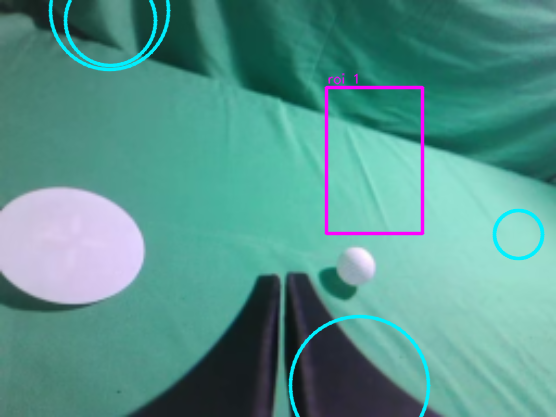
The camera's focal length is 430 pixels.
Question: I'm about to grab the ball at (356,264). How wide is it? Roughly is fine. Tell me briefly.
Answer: In reality, the ball at (356,264) is 4 centimetres wide.

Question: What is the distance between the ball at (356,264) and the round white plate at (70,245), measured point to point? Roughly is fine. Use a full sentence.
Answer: The segment joining the ball at (356,264) and the round white plate at (70,245) has a length of 27 centimetres.

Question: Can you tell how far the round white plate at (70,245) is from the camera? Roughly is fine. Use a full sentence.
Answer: The distance between the lens and the round white plate at (70,245) is 35 centimetres.

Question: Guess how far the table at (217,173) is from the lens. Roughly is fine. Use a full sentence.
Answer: The range from the camera to the table at (217,173) is 52 centimetres.

